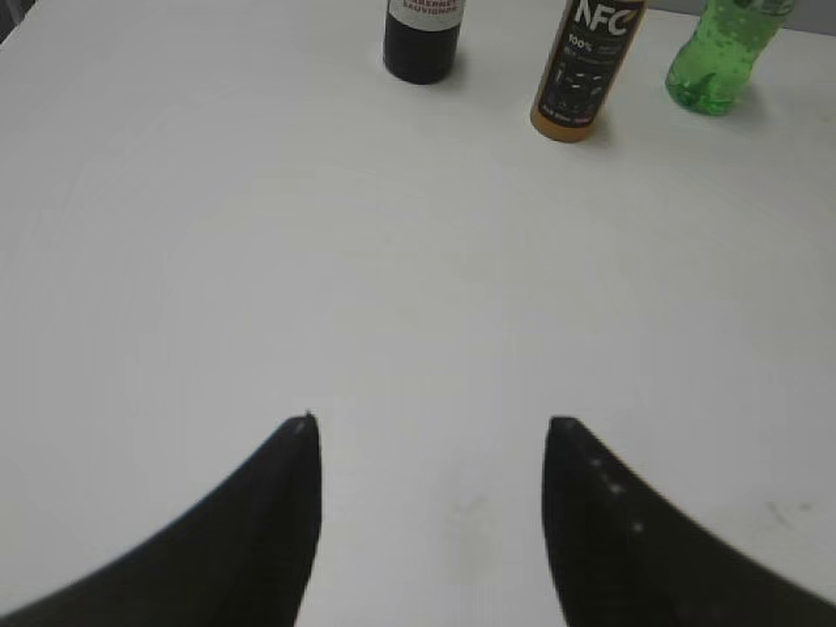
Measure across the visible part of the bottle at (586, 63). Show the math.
Actual size ≈ 4.9 cm
Opposite edges: (552, 49), (615, 76)
Size in pixels = sqrt((615 - 552)^2 + (76 - 49)^2) = 69 px
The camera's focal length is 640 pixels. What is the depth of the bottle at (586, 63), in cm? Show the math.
Depth = focal length * actual size / size in pixels = 640 * 4.9 / 69 = 45.4 cm
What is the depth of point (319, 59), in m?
0.56
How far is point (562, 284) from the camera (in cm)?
42.7
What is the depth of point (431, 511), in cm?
33.0
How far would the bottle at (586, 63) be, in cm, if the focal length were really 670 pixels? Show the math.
Depth = focal length * actual size / size in pixels = 670 * 4.9 / 69 = 47.6 cm
